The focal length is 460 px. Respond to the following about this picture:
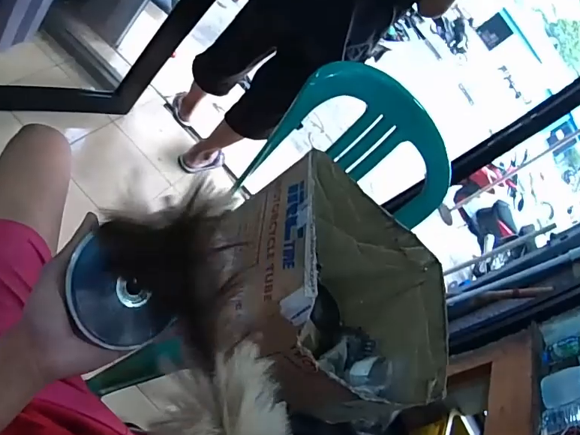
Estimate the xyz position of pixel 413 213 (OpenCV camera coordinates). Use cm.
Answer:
(27.1, -1.5, 98.1)

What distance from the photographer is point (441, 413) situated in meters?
1.586

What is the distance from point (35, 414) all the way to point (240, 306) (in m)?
0.384

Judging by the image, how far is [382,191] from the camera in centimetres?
358.3

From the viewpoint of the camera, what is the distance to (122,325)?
1.266 ft

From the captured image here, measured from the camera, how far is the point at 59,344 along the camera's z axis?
1.060 feet

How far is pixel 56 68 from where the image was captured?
4.822 feet

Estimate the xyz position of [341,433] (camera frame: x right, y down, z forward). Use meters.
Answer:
(0.205, 0.690, 1.404)

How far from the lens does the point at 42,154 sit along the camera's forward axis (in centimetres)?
57.6

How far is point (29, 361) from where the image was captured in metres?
0.307

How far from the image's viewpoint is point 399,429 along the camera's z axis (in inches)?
60.64

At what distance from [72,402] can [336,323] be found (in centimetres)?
71.6

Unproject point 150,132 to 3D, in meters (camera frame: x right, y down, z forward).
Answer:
(-0.510, -0.331, 1.672)

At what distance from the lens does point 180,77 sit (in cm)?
203.3
